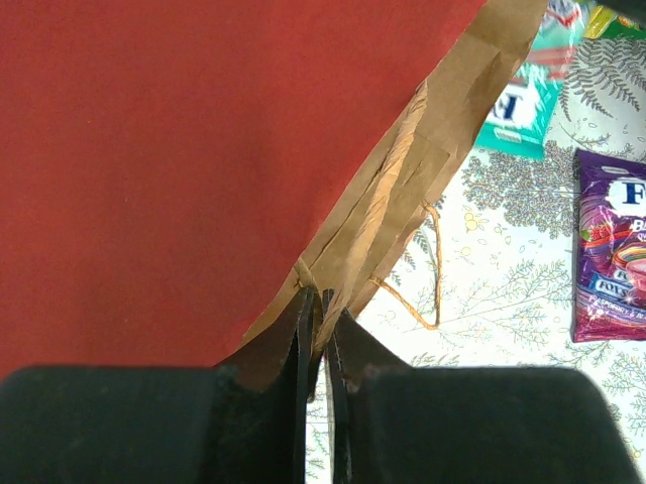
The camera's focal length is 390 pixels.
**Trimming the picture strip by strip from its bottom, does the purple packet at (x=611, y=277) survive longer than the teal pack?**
no

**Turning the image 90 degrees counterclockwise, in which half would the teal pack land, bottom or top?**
top

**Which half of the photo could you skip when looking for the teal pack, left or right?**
left

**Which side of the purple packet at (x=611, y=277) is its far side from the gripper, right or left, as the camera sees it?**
right

